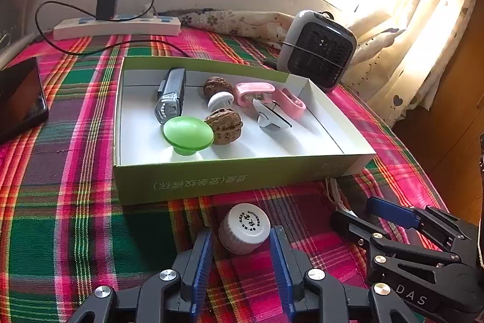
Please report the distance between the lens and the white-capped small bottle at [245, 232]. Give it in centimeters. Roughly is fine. approximately 12 centimeters
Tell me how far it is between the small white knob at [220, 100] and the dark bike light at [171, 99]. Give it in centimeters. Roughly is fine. approximately 5 centimeters
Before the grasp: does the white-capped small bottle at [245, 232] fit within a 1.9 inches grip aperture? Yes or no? yes
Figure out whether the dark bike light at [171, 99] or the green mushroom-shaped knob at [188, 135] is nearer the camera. the green mushroom-shaped knob
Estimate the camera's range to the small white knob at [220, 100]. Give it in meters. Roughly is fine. approximately 0.19 meters
